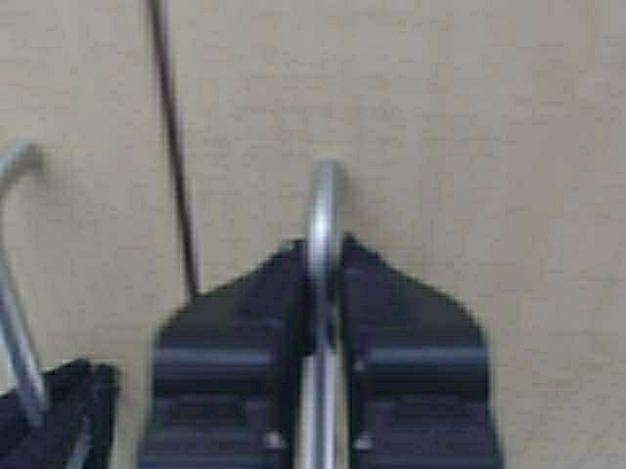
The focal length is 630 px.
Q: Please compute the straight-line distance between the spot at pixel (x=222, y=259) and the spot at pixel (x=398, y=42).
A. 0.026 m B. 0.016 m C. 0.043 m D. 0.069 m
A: D
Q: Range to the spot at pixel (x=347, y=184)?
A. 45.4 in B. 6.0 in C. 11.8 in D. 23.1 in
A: B
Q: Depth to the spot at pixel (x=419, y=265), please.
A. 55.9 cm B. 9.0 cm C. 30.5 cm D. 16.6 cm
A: D
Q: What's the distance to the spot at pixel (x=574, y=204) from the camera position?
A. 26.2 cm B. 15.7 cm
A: B
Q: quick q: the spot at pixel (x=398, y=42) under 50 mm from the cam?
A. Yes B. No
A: B
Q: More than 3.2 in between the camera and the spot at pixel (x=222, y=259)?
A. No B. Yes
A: B
